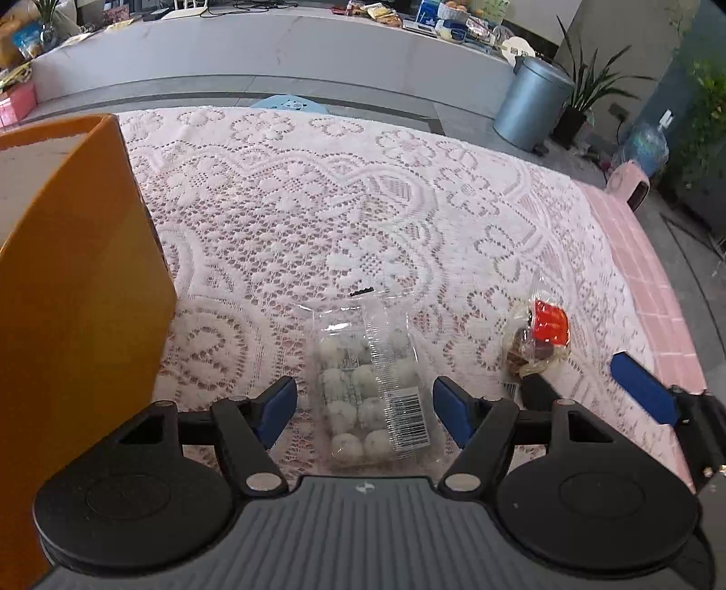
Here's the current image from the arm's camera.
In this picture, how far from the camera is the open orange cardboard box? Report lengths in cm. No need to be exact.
I'd estimate 8 cm.
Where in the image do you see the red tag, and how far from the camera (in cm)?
(540, 336), 15 cm
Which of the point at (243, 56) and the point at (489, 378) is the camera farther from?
The point at (243, 56) is the more distant one.
